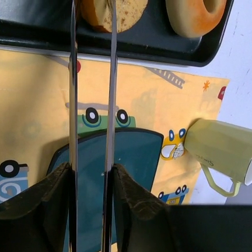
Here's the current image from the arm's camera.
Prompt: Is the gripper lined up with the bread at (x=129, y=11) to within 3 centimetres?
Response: no

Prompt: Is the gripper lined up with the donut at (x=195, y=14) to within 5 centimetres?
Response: no

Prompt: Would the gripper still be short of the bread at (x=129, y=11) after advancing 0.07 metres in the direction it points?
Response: yes

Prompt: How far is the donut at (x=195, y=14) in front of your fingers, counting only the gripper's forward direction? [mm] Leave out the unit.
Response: 185

